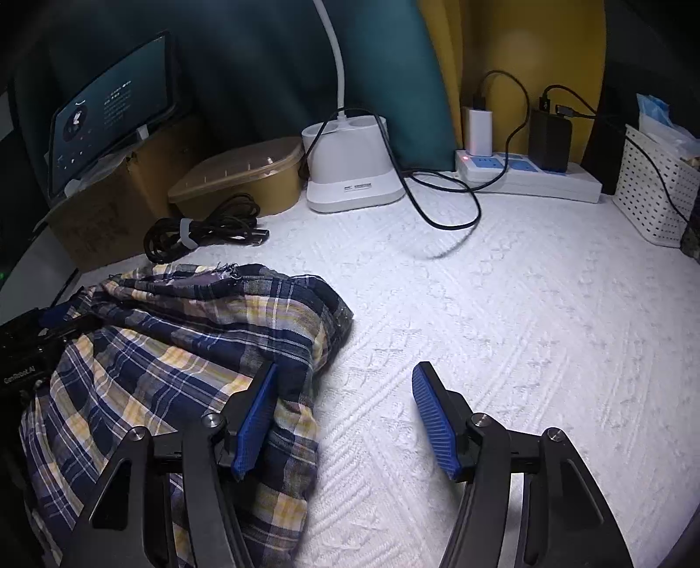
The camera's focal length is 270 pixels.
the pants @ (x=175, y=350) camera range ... 12.7 cm
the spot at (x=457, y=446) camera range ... 6.8 cm
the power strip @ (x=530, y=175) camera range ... 20.1 cm
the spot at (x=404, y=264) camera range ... 17.6 cm
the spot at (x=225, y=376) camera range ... 11.7 cm
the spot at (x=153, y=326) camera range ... 13.0 cm
